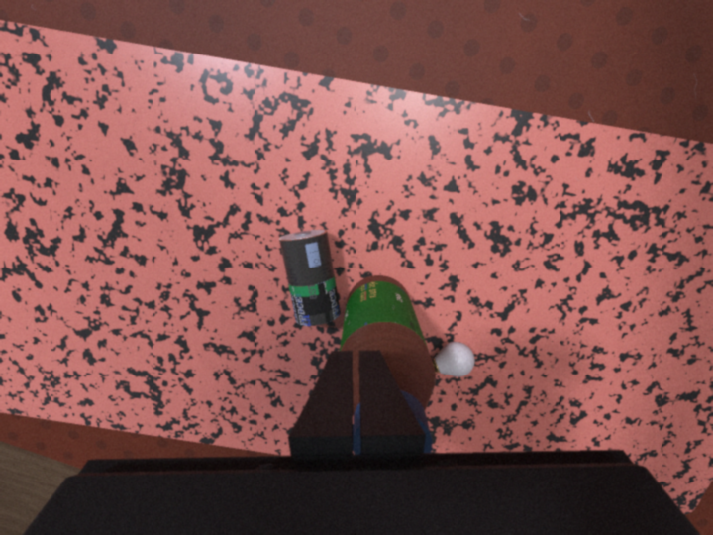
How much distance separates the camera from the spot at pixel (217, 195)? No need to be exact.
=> 236mm
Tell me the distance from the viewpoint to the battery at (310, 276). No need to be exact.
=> 216mm
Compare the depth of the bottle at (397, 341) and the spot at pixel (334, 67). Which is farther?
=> the spot at pixel (334, 67)
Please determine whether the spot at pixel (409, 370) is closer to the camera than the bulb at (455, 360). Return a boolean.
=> true
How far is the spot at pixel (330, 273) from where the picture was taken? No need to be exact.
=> 225mm
